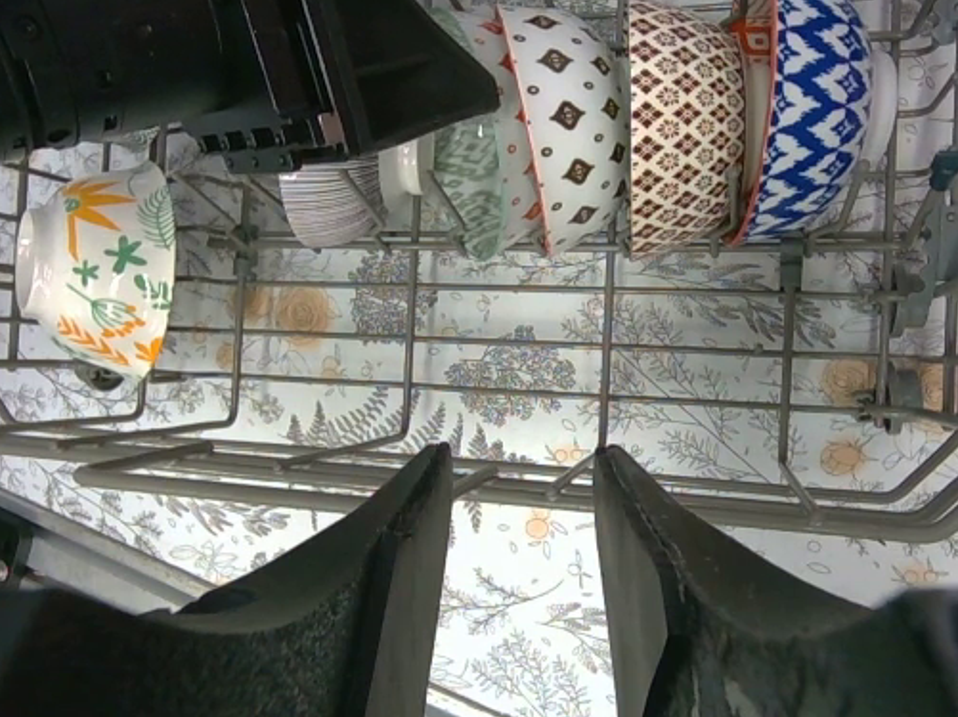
Input: Side offset from my fingertips to the blue-and-white bowl at (813,39)?
[A] 4 inches to the left
[B] 4 inches to the right
Output: B
Input: find the forward offset of the blue-and-white bowl at (813,39) from the fingertips along the tool axis
[A] 7 inches
[B] 23 inches
[C] 12 inches
Output: A
